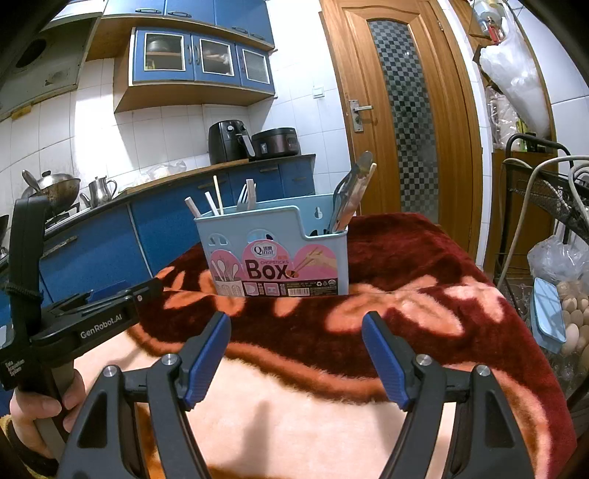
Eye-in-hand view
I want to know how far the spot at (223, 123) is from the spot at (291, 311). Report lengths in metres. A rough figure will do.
The spot at (291, 311) lies at a distance from the spot at (223, 123) of about 1.23 m.
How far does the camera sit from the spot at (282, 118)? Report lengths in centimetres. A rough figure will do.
The camera is separated from the spot at (282, 118) by 146 cm.
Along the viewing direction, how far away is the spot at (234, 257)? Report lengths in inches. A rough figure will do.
Seen from the camera, the spot at (234, 257) lies at a depth of 11 in.
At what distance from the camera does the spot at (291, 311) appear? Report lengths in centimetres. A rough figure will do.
The estimated depth of the spot at (291, 311) from the camera is 25 cm.
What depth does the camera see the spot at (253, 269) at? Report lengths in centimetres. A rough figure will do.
The camera sees the spot at (253, 269) at a depth of 27 cm.
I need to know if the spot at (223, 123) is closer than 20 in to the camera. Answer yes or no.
no
